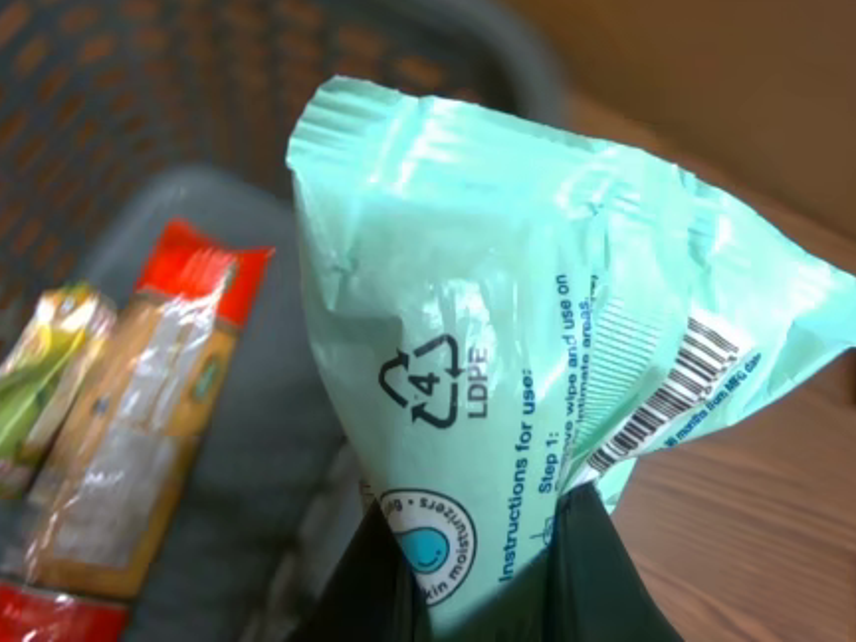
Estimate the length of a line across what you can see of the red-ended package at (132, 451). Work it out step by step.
Actual span ≈ 8.0 cm
Edge pixels: (65, 420), (184, 475)
Span in pixels = sqrt((184 - 65)^2 + (475 - 420)^2) = 131 px
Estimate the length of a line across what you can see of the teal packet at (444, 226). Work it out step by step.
Actual span ≈ 6.5 cm
Edge pixels: (322, 90), (647, 450)
Span in pixels = sqrt((647 - 322)^2 + (450 - 90)^2) = 485 px
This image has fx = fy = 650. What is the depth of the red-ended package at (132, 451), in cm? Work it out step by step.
Depth = focal length * actual span / span in pixels = 650 * 8.0 / 131 = 39.7 cm
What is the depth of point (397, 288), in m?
0.069
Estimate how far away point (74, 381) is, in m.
0.410
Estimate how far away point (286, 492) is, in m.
0.444
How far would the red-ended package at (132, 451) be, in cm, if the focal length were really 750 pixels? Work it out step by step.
Depth = focal length * actual span / span in pixels = 750 * 8.0 / 131 = 45.8 cm
